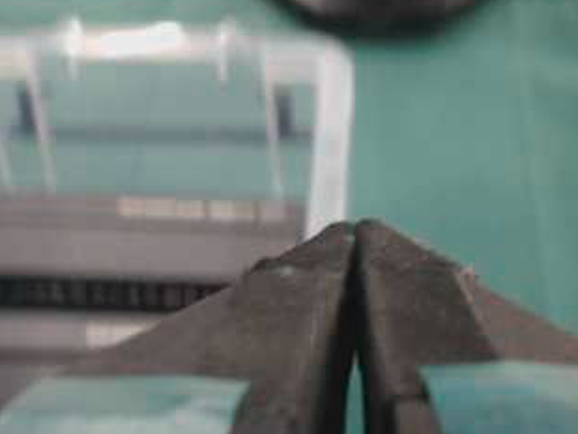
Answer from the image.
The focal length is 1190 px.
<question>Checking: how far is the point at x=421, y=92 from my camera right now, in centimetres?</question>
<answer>76.8 centimetres</answer>
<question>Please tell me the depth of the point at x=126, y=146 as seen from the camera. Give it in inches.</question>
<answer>24.0 inches</answer>
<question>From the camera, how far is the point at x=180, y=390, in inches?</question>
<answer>4.1 inches</answer>
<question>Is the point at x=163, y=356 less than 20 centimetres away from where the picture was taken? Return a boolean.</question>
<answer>true</answer>
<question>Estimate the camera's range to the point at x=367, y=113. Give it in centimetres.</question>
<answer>75.6 centimetres</answer>
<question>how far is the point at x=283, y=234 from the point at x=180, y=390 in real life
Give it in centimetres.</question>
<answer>42.7 centimetres</answer>
